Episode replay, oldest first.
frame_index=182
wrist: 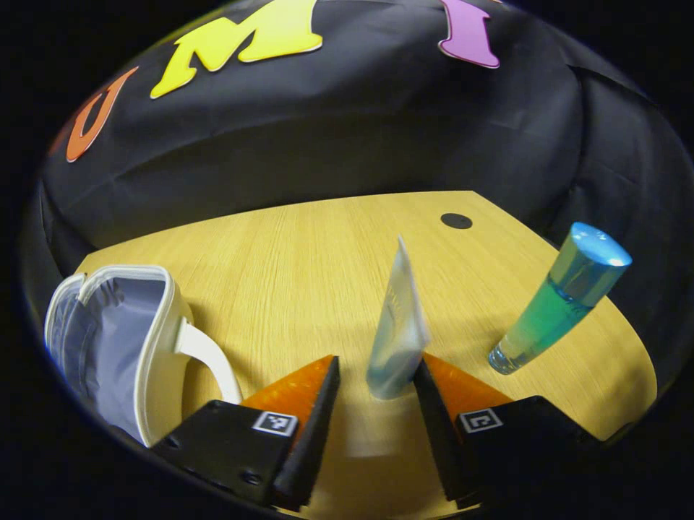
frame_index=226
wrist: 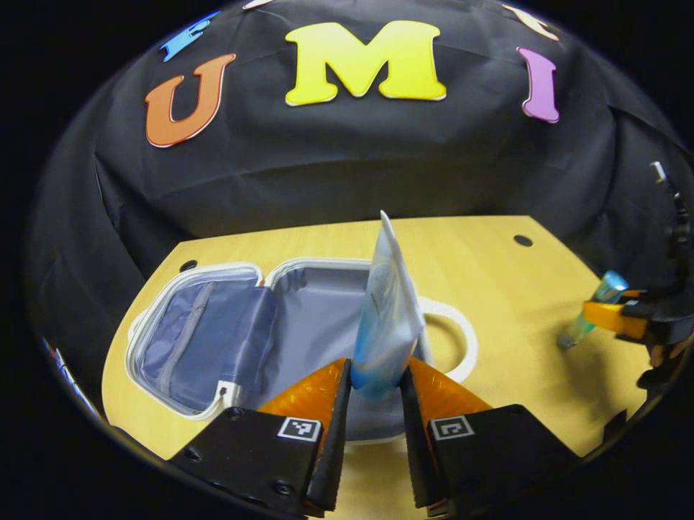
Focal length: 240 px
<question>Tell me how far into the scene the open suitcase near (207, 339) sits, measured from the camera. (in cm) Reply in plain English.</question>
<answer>The open suitcase near (207, 339) has a depth from the camera of 26 cm.</answer>
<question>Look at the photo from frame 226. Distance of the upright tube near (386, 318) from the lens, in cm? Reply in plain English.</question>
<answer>In camera coordinates, the upright tube near (386, 318) has a depth of 9 cm.</answer>
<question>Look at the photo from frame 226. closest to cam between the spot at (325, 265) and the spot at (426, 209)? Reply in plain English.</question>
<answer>Between the spot at (325, 265) and the spot at (426, 209), the one that comes first in depth is the spot at (325, 265).</answer>
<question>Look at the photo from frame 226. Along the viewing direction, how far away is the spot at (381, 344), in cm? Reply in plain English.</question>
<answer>From where the picture was taken, the spot at (381, 344) is about 9 cm away.</answer>
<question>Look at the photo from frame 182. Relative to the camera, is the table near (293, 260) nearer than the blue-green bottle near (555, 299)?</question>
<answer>No</answer>
